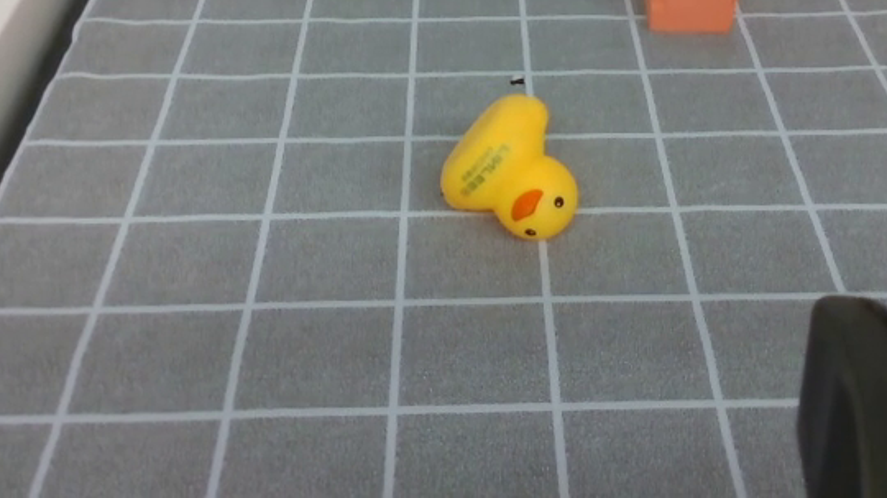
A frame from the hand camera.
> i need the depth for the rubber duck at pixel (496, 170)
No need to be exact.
13 in
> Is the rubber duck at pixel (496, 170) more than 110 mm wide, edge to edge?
no
